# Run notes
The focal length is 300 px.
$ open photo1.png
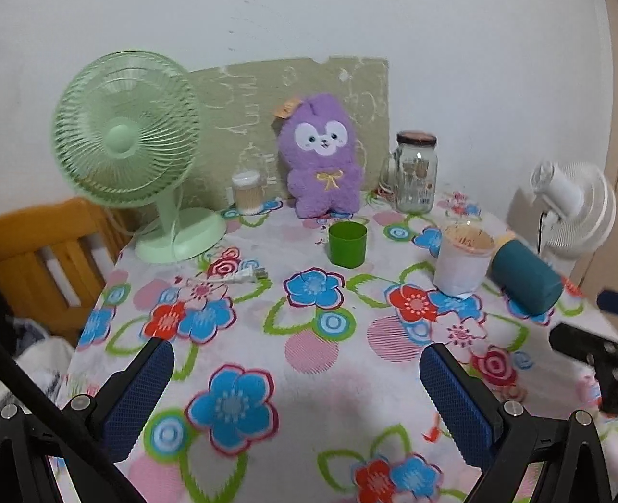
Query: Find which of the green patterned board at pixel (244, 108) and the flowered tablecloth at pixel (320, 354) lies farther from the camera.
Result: That's the green patterned board.
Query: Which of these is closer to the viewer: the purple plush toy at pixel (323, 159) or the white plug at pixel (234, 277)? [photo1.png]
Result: The white plug, I think.
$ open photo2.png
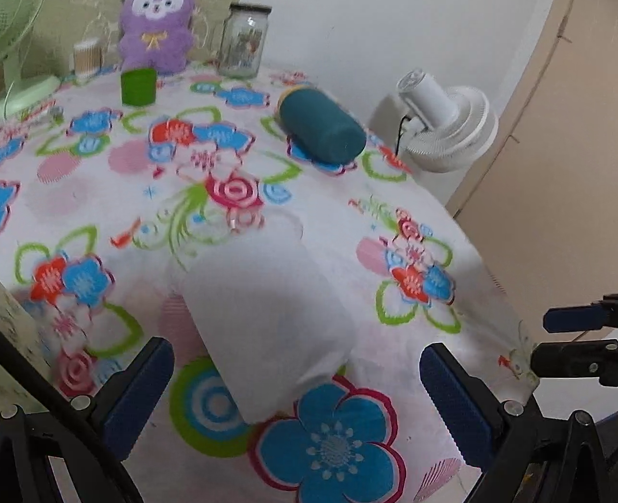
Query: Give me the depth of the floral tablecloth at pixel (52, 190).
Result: 18.7 centimeters or so.
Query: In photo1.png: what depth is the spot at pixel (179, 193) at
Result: That's 45.6 centimeters.
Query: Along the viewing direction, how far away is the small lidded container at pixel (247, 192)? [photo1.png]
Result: Somewhere near 53.3 centimeters.
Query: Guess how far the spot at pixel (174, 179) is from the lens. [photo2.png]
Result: About 23.3 centimeters.
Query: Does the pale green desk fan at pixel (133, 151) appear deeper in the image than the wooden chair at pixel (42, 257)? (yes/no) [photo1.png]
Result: No
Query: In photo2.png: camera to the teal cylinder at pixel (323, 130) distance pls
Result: It's 28.1 centimeters away.
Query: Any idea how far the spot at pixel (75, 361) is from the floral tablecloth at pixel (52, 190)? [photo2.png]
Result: That's roughly 17.0 centimeters.
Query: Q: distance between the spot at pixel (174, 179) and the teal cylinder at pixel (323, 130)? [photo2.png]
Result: Somewhere around 15.2 centimeters.
